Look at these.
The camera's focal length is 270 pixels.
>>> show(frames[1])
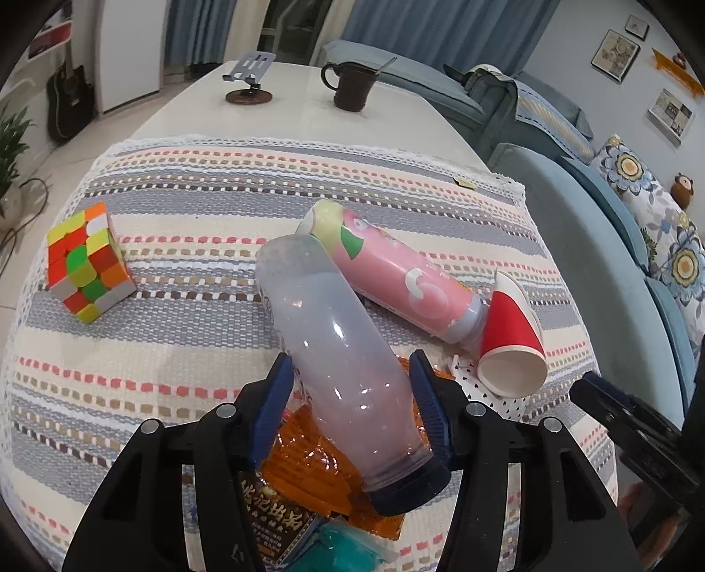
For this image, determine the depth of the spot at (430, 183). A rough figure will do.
About 35 centimeters.
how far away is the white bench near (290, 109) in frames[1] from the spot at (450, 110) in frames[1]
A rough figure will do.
About 89 centimeters.
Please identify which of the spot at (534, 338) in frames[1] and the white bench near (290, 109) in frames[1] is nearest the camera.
The spot at (534, 338) in frames[1].
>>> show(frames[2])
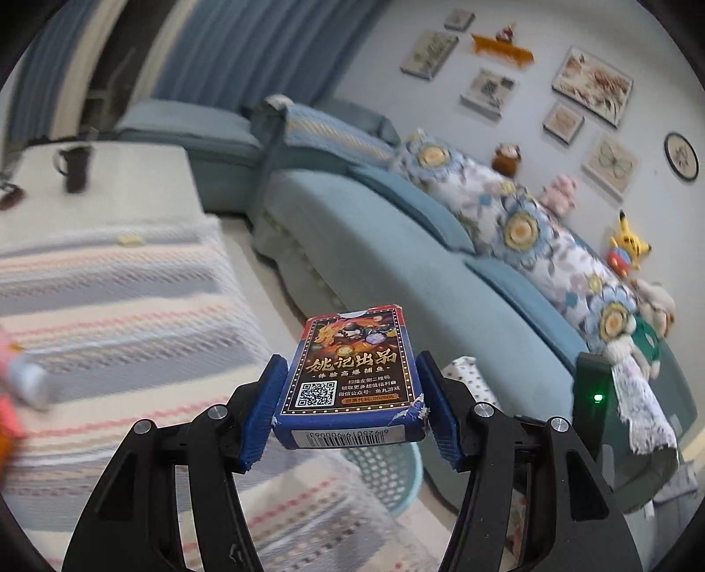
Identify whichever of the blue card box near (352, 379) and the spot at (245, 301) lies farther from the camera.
The spot at (245, 301).
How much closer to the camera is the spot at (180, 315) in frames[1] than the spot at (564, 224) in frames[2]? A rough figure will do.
83 centimeters.
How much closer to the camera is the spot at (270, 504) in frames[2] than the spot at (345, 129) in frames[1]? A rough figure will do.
22 centimeters.
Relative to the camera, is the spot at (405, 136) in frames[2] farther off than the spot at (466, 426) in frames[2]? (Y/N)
Y.
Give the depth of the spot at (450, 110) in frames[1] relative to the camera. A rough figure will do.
About 93 centimeters.
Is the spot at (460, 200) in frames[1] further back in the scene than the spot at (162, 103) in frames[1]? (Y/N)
N.
